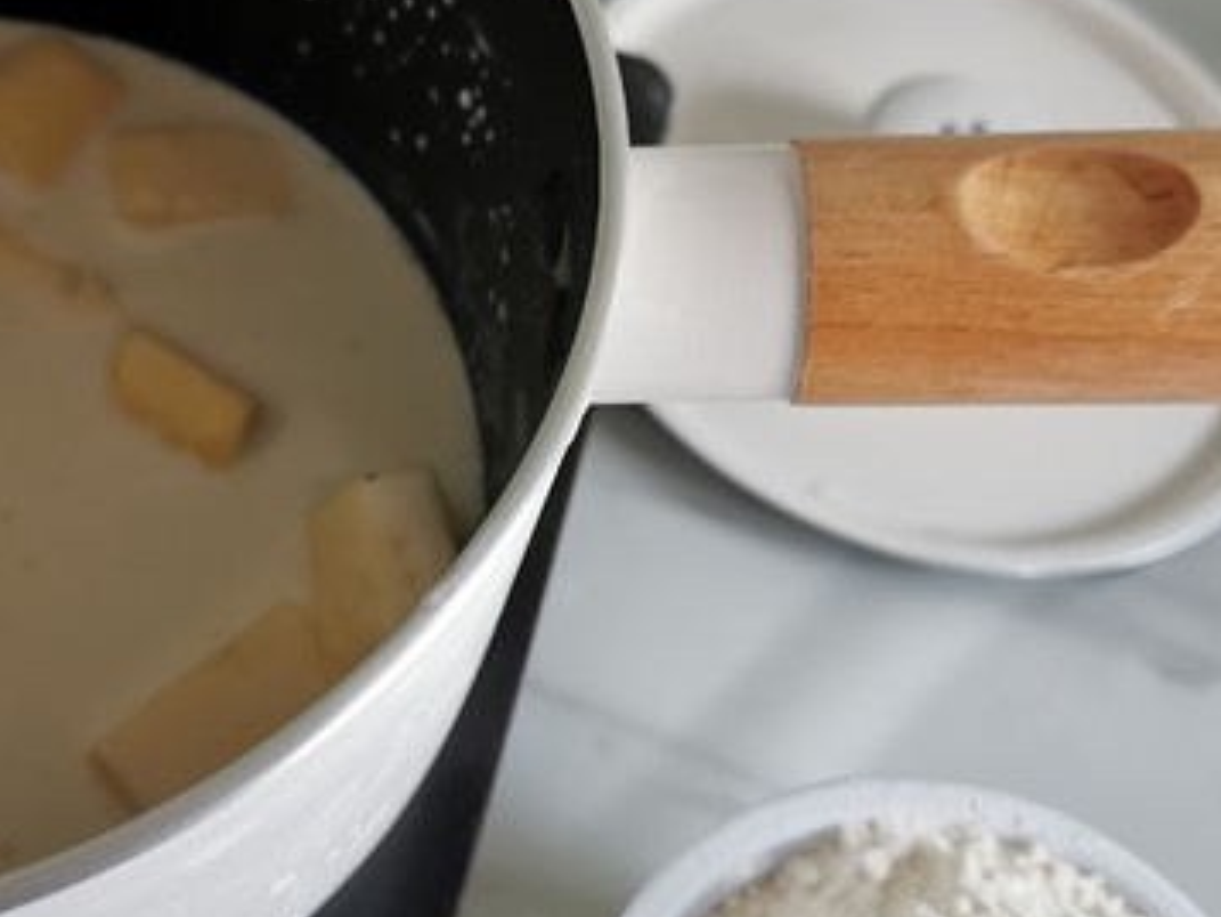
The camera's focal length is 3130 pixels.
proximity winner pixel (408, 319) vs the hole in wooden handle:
the hole in wooden handle
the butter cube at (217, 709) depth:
48.3 centimeters
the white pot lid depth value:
57.7 centimeters
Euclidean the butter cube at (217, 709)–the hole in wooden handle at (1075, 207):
15.2 centimeters
